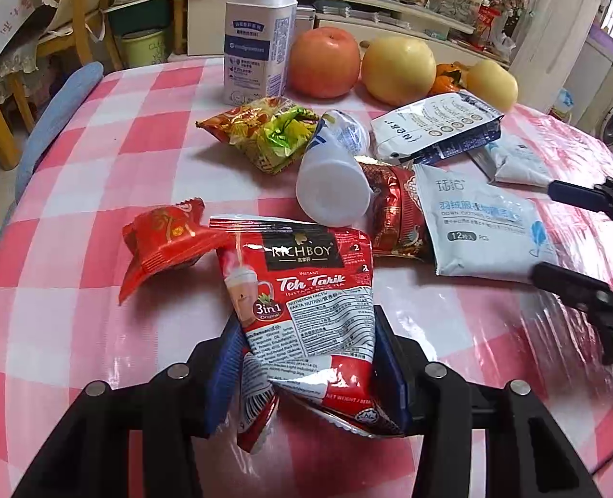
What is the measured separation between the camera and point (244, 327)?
10.6cm

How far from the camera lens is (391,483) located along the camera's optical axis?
10.1 centimetres

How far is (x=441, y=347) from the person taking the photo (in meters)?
0.143

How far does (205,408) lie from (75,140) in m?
0.268

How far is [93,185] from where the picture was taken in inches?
6.75

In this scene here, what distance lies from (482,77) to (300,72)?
241mm

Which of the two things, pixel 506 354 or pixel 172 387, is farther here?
pixel 506 354

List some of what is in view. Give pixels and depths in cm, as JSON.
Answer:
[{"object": "tall white milk bottle", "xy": [259, 36], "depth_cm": 18.0}, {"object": "red apple", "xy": [324, 63], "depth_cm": 22.6}, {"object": "round table", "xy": [86, 195], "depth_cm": 16.6}, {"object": "dark red foil wrapper", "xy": [396, 214], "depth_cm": 15.6}, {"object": "small red crinkly wrapper", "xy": [163, 243], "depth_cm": 11.2}]

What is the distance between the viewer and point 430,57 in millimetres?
233

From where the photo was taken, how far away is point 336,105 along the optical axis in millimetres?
263

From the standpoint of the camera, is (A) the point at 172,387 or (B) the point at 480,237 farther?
(B) the point at 480,237

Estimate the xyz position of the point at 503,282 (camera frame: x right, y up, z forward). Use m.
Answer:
(0.137, -0.025, 0.173)

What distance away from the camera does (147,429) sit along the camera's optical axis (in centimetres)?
5.2

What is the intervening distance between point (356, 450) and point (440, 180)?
6.81 inches

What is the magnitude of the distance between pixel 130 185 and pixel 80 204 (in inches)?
1.62

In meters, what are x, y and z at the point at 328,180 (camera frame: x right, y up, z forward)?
(0.010, 0.032, 0.134)

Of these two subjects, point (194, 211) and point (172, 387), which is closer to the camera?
point (172, 387)

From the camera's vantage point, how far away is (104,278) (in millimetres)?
138
